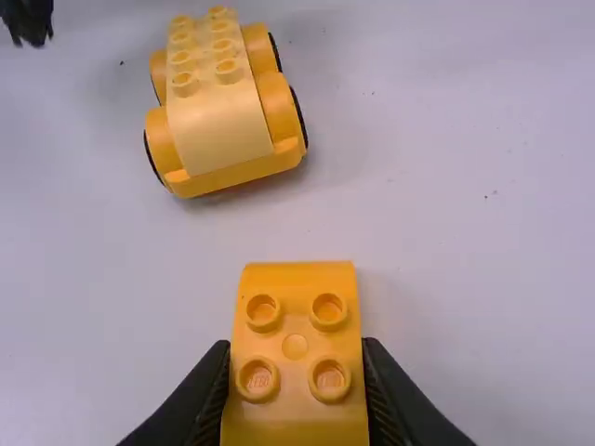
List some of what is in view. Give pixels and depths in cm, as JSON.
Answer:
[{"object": "yellow block", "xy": [295, 341], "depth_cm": 8.6}]

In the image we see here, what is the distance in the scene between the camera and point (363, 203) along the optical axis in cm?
13.4

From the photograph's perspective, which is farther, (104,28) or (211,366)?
(104,28)

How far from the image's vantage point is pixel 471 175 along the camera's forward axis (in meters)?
0.133

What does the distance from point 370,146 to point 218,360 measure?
10.6 centimetres

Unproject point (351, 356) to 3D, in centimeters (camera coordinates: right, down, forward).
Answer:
(1.2, 2.9, 8.3)

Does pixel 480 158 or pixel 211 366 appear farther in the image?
pixel 480 158

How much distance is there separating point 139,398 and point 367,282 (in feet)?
0.251

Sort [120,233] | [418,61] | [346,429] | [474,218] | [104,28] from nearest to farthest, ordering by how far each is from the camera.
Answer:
1. [346,429]
2. [474,218]
3. [120,233]
4. [418,61]
5. [104,28]

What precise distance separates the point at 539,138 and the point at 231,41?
0.123 metres

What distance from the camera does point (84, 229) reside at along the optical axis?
15.1 centimetres

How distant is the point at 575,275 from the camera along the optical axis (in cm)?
10.5

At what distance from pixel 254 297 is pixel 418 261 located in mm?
56

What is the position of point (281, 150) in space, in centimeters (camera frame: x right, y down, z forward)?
(-0.6, -2.8, 13.2)

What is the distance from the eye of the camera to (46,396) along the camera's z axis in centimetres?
11.2

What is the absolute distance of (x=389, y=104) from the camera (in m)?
0.164

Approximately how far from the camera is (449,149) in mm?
142

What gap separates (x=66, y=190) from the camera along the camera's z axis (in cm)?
16.8
